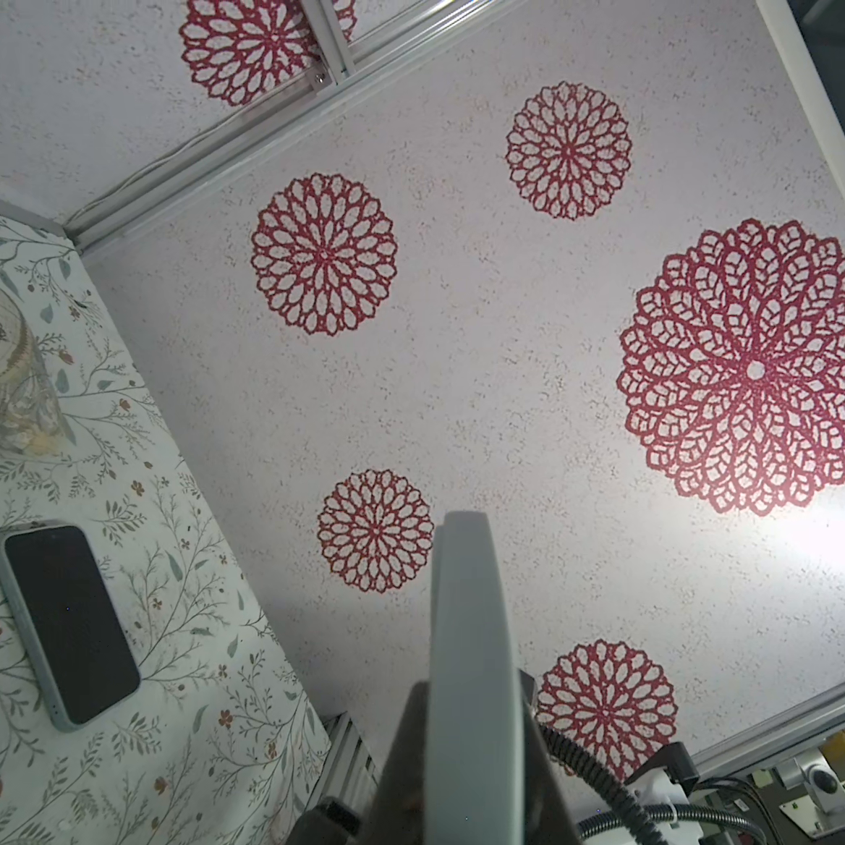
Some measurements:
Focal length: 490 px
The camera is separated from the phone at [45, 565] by 386 millimetres.
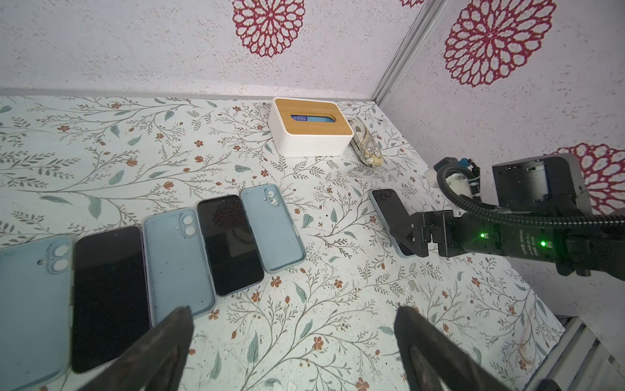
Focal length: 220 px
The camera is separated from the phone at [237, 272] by 318 millimetres.
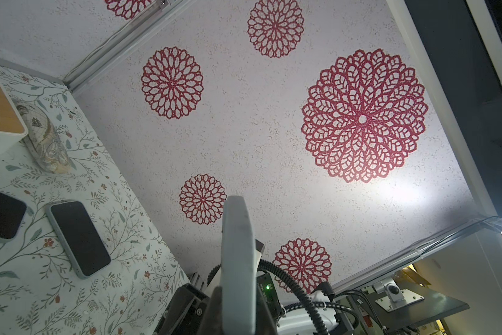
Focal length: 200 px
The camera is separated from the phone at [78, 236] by 407 millimetres.
